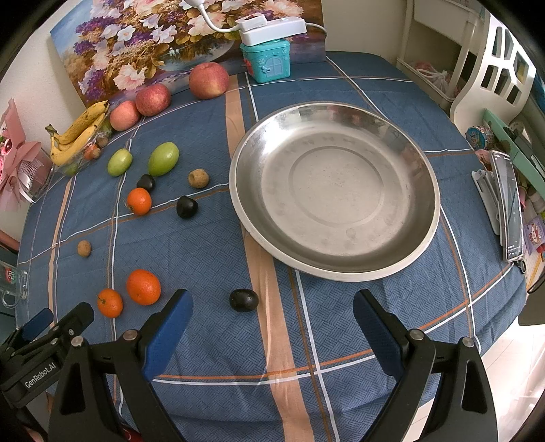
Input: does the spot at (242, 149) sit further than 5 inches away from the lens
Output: yes
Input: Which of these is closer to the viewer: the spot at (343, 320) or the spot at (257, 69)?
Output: Closer: the spot at (343, 320)
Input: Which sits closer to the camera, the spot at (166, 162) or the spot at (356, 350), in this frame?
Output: It's the spot at (356, 350).
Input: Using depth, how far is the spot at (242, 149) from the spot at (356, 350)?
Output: They're about 9.5 inches apart.
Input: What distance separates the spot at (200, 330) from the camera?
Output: Roughly 7.4 inches from the viewpoint.
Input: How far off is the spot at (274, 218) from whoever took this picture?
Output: 8.6 inches or so.
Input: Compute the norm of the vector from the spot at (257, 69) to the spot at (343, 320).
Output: It comes to 16.3 inches.
